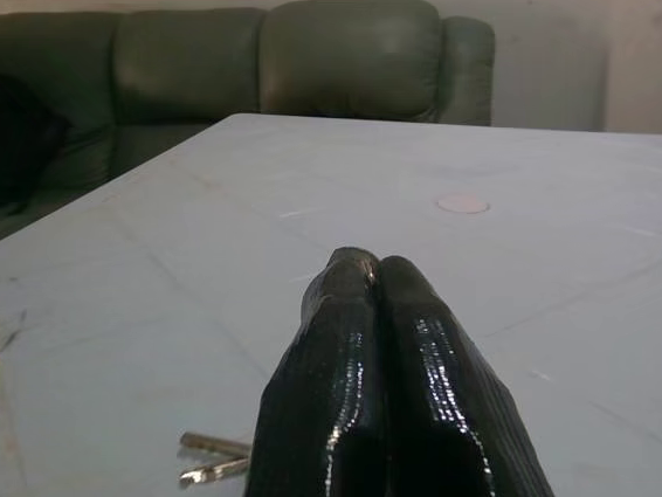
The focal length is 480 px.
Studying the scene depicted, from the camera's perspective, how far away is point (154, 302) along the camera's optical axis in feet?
1.017

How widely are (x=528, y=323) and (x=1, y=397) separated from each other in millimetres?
289

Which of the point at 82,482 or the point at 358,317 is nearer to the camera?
the point at 358,317

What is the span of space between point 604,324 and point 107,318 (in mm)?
303

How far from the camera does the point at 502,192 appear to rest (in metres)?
0.503

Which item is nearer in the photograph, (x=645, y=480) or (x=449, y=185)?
(x=645, y=480)

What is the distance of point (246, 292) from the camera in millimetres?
320

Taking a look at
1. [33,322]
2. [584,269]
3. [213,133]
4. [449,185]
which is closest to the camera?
[33,322]

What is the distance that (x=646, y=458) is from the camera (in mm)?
199

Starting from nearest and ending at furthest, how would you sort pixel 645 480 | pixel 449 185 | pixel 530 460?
pixel 530 460 → pixel 645 480 → pixel 449 185

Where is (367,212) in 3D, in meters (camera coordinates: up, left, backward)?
(0.034, -0.034, -0.452)

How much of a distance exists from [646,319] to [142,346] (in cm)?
30.1

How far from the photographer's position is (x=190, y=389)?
0.774ft

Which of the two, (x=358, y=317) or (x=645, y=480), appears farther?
(x=645, y=480)

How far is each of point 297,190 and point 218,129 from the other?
40.3 centimetres

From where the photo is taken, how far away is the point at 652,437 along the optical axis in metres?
0.208

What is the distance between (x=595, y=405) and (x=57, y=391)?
26.3cm

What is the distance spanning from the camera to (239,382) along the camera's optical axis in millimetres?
241

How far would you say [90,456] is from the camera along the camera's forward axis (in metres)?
0.201

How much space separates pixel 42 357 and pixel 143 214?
0.695ft

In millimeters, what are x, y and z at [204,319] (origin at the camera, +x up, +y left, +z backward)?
(-44, 78, -292)

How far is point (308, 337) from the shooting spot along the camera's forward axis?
6.8 cm

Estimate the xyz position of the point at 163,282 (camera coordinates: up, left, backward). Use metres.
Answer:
(-0.024, 0.118, -0.332)
